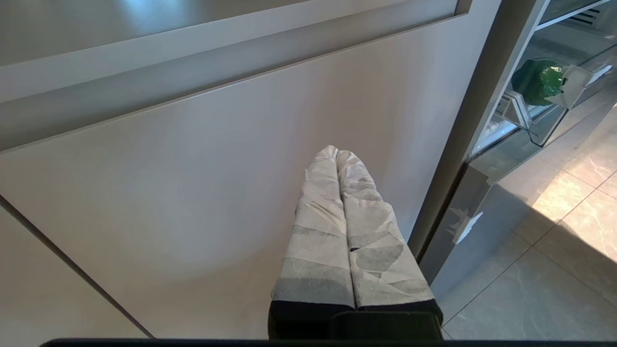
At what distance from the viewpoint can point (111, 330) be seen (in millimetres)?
323

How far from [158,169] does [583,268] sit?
5.574 feet

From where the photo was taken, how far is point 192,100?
22.9 centimetres

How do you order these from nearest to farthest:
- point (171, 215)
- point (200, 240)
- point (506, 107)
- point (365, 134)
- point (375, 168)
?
point (171, 215) → point (200, 240) → point (365, 134) → point (375, 168) → point (506, 107)

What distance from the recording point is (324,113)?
12.70 inches

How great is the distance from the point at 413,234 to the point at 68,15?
2.589 feet

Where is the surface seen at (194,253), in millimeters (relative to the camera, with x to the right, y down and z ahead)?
(-121, 79, 329)

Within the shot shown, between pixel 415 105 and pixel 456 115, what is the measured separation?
14.7cm

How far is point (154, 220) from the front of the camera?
0.894 feet

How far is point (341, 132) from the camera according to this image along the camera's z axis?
0.36m

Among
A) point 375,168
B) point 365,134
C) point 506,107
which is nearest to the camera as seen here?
point 365,134

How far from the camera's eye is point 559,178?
1631mm

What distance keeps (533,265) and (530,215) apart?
0.891ft

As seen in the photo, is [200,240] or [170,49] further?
[200,240]

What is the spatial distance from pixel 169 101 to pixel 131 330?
27.1cm

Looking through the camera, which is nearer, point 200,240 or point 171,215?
point 171,215

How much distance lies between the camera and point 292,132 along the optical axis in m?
0.31

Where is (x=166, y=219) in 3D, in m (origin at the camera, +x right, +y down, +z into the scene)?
(-0.128, 0.037, 0.280)

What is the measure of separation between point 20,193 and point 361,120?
0.31m

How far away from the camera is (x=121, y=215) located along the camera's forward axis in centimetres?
24.9

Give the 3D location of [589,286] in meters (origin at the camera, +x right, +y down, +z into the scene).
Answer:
(1.133, 0.435, 1.251)

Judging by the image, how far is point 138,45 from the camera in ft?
0.59

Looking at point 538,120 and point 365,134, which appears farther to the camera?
point 538,120
